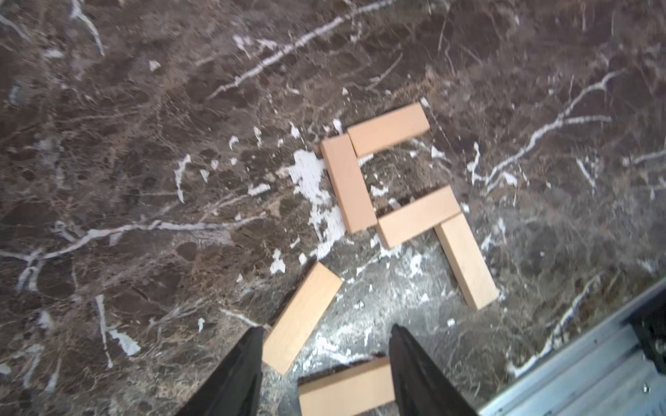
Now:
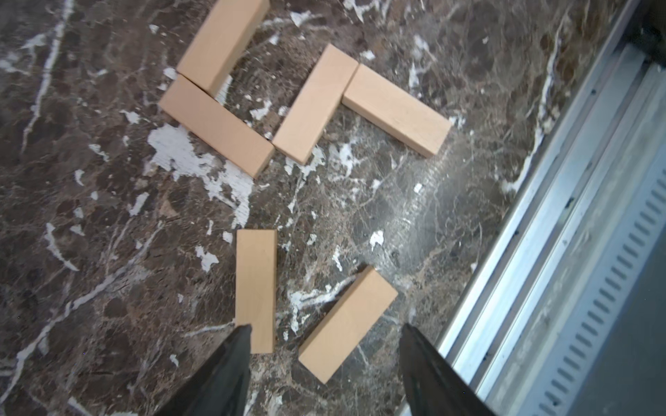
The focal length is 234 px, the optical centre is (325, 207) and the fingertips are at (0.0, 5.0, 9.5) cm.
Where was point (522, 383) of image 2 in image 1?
out of view
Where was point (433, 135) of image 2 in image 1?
[482, 294]
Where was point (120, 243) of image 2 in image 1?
[226, 206]
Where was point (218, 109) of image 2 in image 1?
[357, 172]
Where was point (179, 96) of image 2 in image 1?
[338, 145]
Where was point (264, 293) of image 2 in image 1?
[307, 323]
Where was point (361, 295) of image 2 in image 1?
[372, 379]
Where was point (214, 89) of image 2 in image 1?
[360, 156]
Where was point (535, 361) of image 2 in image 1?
out of view
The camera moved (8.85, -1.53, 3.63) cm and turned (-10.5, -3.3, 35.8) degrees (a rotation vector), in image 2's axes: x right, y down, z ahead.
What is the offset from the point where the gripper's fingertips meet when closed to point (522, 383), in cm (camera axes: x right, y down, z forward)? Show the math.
Match in image 1: out of view, so can't triangulate
Estimated depth ≈ 20.4 cm
Right of the camera ≈ 17.3 cm
Down from the camera ≈ 14.4 cm
Offset = (right, down, depth) - fingertips = (17.3, 14.4, 20.4) - (0.0, 5.0, 9.5) = (17.3, 9.4, 10.9) cm
If I closed now, would that point be between the fingertips? no
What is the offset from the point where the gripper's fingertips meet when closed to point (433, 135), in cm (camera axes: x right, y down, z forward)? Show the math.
Match in image 1: (482, 294)
Lens distortion: small
Corrected for the turn = (482, 294) rotated by (10.5, 3.3, -35.8) degrees = (509, 140)
Disparity in x = 509 - 433 = 76 px
Pixels from centre = 509 - 325 = 184 px
Depth = (focal length · move right - pixels from centre · move ahead) / disparity = (234 · 8.85 - 184 · 3.63) / 76 = (2070.9 - 667.92) / 76 = 1402.98 / 76 = 18.5 cm
Right of the camera ≈ 8.6 cm
Down from the camera ≈ -5.3 cm
Offset = (right, down, depth) - fingertips = (8.6, -5.3, 18.5) - (0.0, 5.0, 9.5) = (8.6, -10.3, 9.0) cm
If I closed now, would that point be between the fingertips? no
